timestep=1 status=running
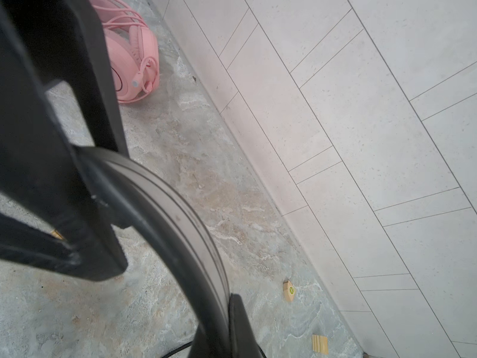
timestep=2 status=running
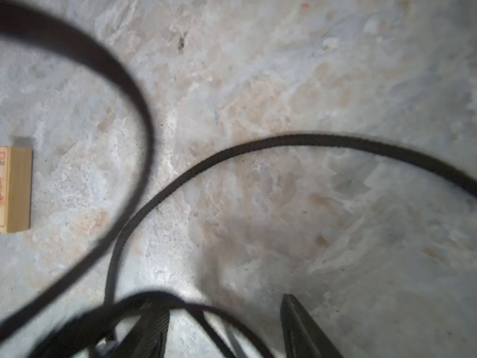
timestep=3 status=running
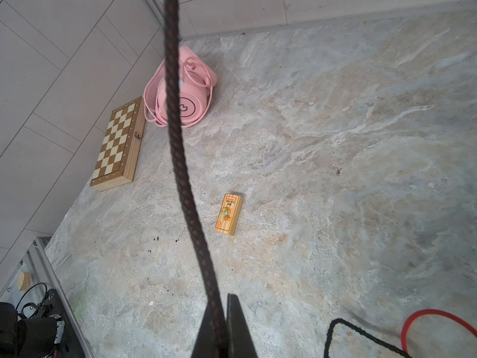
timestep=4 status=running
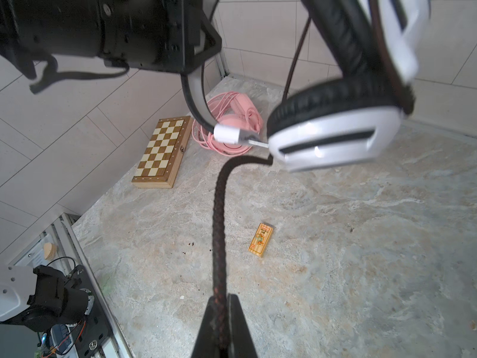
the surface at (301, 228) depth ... 40.8 cm.
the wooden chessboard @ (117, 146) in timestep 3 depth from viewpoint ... 50.1 cm.
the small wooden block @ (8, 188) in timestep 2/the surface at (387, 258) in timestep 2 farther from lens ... The small wooden block @ (8, 188) in timestep 2.
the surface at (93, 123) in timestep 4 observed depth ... 56.1 cm.
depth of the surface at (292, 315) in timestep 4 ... 33.3 cm.
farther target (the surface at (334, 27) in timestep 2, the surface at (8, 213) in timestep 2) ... The surface at (8, 213) in timestep 2.
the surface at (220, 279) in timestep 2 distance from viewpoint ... 10.4 cm.
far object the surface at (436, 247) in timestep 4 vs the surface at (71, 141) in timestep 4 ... The surface at (71, 141) in timestep 4.
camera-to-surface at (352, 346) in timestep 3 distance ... 20.8 cm.
